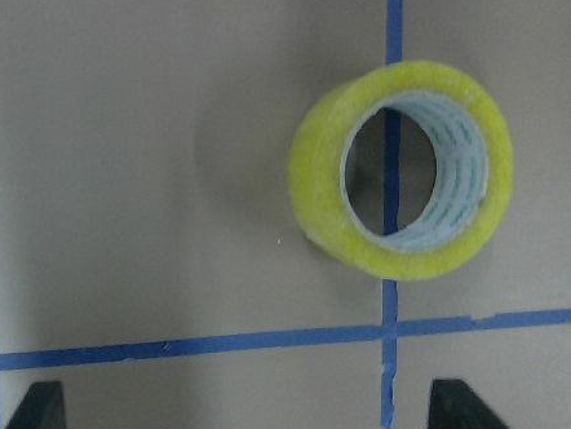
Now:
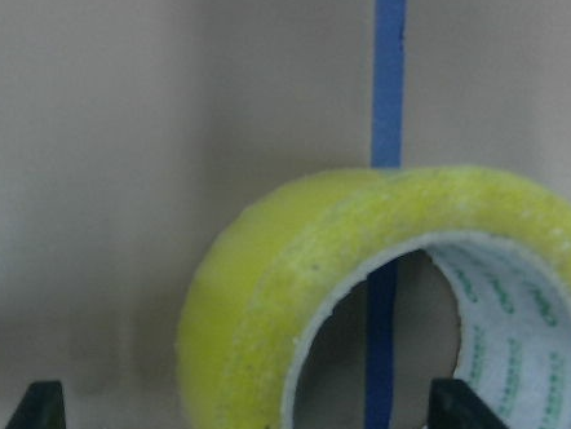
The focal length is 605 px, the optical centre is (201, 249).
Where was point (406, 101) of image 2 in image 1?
[403, 40]
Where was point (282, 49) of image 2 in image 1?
[337, 15]
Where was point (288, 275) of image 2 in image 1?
[340, 111]
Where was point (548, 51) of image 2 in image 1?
[484, 11]
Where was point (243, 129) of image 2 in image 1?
[318, 56]
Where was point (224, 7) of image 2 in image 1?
out of view
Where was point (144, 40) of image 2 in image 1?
[269, 13]
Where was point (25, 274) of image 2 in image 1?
[212, 128]
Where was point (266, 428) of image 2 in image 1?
[331, 176]
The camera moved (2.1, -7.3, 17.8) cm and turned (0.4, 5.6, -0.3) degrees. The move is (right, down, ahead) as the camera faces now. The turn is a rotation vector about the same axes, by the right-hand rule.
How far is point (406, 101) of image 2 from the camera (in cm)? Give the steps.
Same point in image 1: (403, 40)
Lens distortion: small
Without the rotation = (403, 40) rotated by (-0.4, -5.6, 0.3) degrees = (340, 51)
Parallax in x = 340 - 406 = -66 px
Pixels from centre = 340 - 201 = 139 px
Depth = (focal length * move right - pixels from centre * move ahead) / parallax = (605 * 2.1 - 139 * 17.8) / (-66) = (1270.5 - 2474.2) / (-66) = -1203.7 / (-66) = 18.2 cm
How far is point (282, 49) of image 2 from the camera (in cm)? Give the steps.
Same point in image 1: (337, 15)
Lens distortion: small
Without the rotation = (337, 15) rotated by (-0.4, -5.6, 0.3) degrees = (277, 24)
Parallax in y = 24 - 49 = -25 px
Pixels from centre = 24 - 249 = -225 px
Depth = (focal length * move down - pixels from centre * move ahead) / parallax = (605 * (-7.3) - (-225) * 17.8) / (-25) = (-4416.5 - (-4005)) / (-25) = -411.5 / (-25) = 16.5 cm
